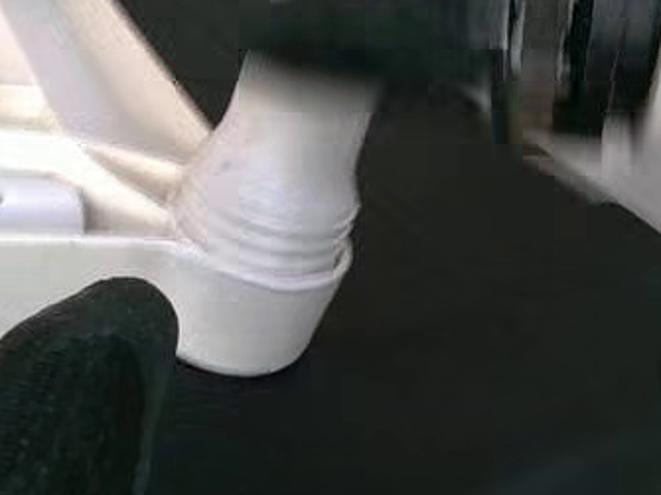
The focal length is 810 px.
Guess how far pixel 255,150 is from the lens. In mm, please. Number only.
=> 237
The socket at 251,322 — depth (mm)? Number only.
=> 260
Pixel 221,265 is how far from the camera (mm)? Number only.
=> 251
